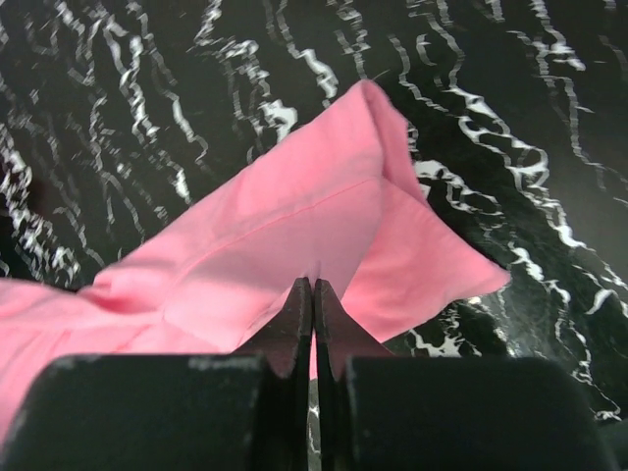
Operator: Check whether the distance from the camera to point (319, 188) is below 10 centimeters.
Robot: nope
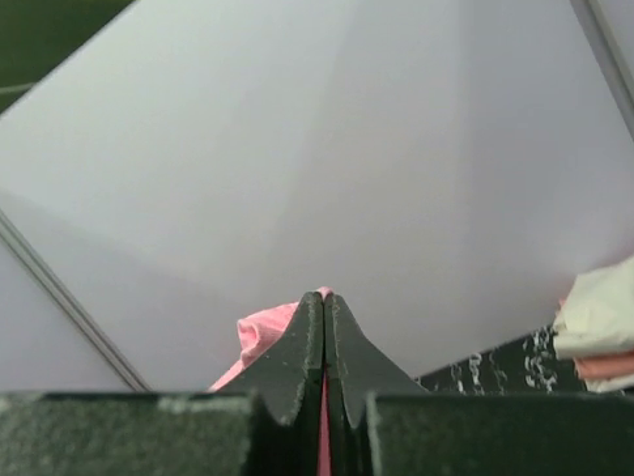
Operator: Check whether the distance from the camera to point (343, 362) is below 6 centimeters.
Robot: nope
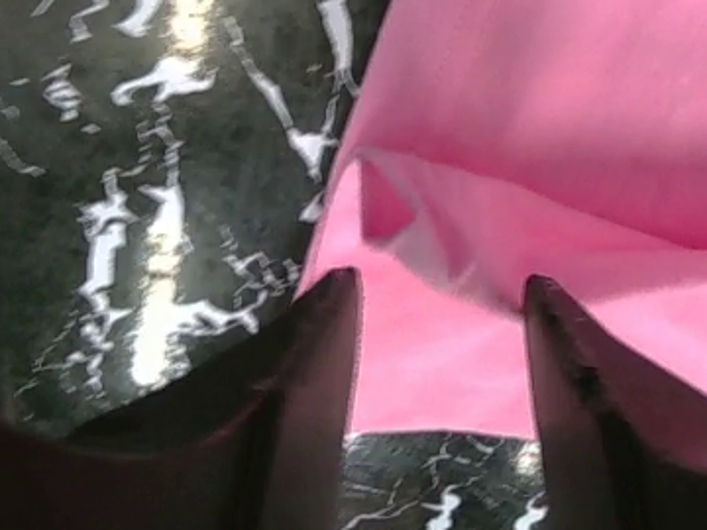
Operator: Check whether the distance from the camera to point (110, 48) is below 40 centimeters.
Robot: yep
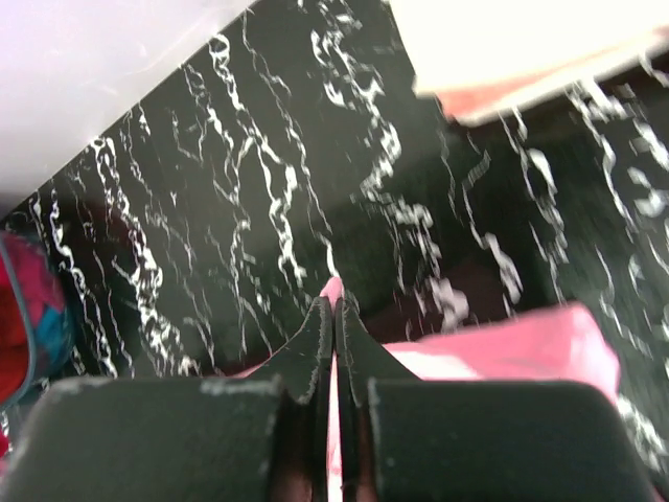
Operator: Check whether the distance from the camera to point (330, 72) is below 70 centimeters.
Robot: yep
